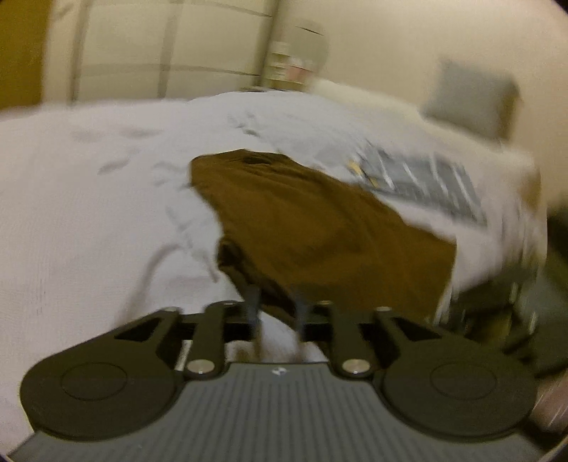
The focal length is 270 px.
Q1. Can you tell if pixel x=104, y=115 is closer to the camera than pixel x=339, y=85?
A1. yes

Q2. How far is pixel x=276, y=89 located from pixel x=104, y=115? A rough figure will do.
A2. roughly 186 centimeters

Q3. Let me know the depth of pixel x=276, y=89. A rough figure will do.
A3. roughly 224 centimeters

Q4. Tell me if pixel x=393, y=180 is beyond 110 centimeters from the camera.
A4. no

Q5. What is the depth value of pixel x=444, y=395? A rough figure will do.
A5. roughly 4 centimeters

Q6. Give the depth of pixel x=147, y=211 relative to the camera. A rough figure will do.
A6. roughly 29 centimeters

